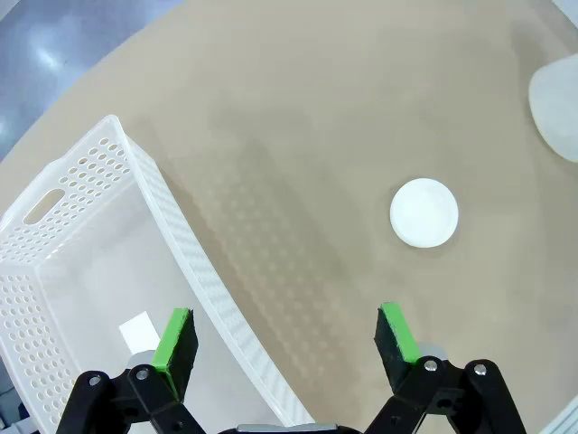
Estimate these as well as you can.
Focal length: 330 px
The distance of the surface at (235, 402) from the surface at (385, 285) is about 6.2 inches.
In this image, the depth of the surface at (235, 402) is roughly 9.5 inches.
The image puts the surface at (385, 285) at a depth of 9.6 inches.
The distance of the surface at (403, 89) from the surface at (409, 72) is about 0.8 inches.
Looking through the camera, the surface at (360, 85) is about 10.4 inches away.
The surface at (403, 89) lies at roughly 10.3 inches from the camera.
